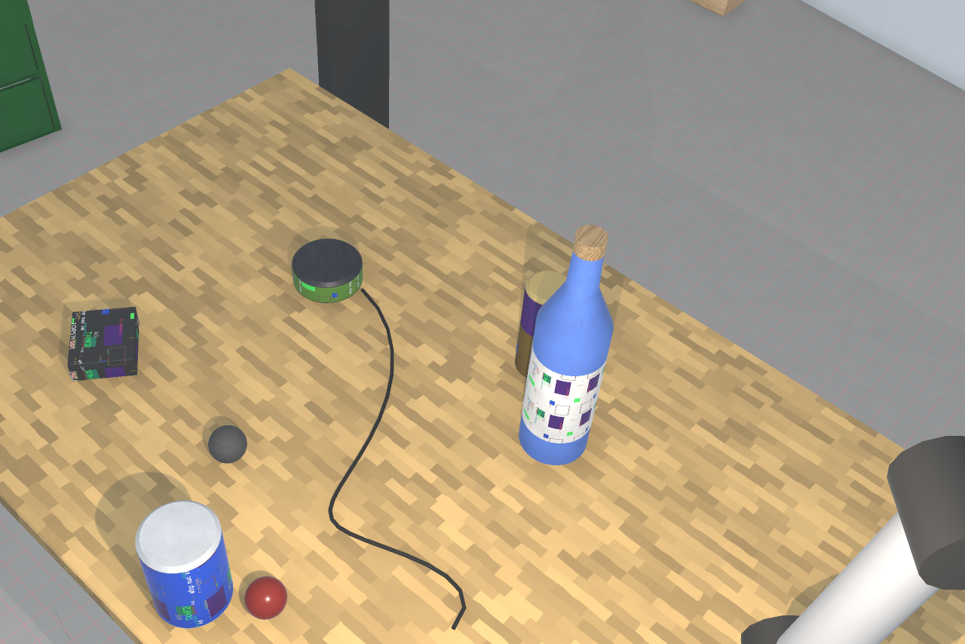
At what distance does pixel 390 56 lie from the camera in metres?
3.00

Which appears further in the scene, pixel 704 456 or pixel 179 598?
pixel 704 456

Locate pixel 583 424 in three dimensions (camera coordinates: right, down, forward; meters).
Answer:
(0.106, 0.107, 1.110)

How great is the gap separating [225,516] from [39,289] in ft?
1.34

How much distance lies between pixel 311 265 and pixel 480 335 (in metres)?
0.22

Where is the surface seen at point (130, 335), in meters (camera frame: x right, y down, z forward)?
(-0.396, 0.016, 1.196)

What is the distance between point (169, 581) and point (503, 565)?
324 millimetres

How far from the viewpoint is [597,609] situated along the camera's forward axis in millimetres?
1036

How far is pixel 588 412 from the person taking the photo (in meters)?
1.10

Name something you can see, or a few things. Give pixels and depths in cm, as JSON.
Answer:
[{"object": "ball", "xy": [227, 444], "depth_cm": 109.5}]

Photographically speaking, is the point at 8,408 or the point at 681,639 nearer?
the point at 681,639

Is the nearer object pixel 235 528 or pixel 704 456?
pixel 235 528

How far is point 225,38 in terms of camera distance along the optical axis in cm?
300.3

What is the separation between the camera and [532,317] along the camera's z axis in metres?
1.15

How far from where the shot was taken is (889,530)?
26.31 inches

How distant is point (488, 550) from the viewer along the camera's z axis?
107.3 cm

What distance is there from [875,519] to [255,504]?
2.141ft

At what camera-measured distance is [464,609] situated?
102.2cm
